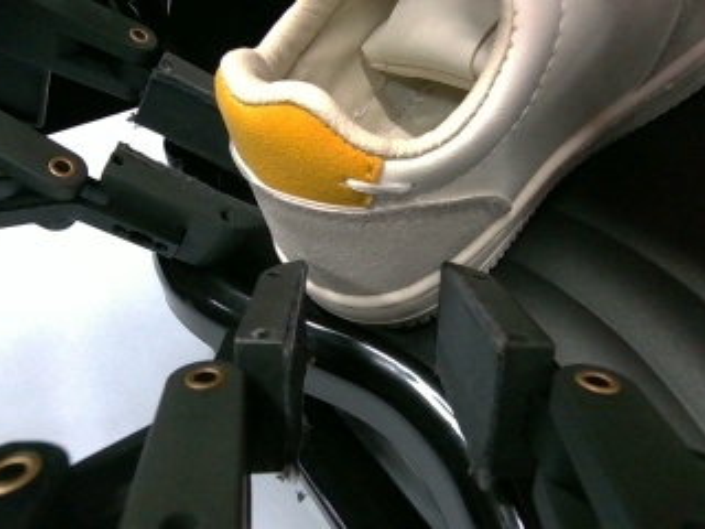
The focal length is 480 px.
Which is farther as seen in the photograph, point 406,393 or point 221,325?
point 221,325

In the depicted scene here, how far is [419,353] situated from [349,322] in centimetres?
2.1

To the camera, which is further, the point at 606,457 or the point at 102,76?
the point at 102,76

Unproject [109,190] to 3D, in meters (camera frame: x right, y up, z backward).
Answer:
(-0.055, 0.017, -0.104)

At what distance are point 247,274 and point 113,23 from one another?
3.06 inches

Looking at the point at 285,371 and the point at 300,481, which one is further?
the point at 300,481

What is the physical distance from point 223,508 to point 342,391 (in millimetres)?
73

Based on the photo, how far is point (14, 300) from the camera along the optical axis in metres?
0.268

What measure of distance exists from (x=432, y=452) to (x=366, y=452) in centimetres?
12.0

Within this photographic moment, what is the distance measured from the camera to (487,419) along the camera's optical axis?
0.240 feet

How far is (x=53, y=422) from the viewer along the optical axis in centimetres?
21.9

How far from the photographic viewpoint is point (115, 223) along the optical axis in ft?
0.356

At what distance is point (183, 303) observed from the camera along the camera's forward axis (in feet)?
0.463

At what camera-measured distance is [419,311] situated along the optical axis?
11.5 cm

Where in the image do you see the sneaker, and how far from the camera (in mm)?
(432, 142), 89 mm

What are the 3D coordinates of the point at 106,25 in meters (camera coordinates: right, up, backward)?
(-0.066, 0.065, -0.125)

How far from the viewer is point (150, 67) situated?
13.2 centimetres

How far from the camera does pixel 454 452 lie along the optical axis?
0.088 m

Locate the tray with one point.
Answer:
(653, 274)
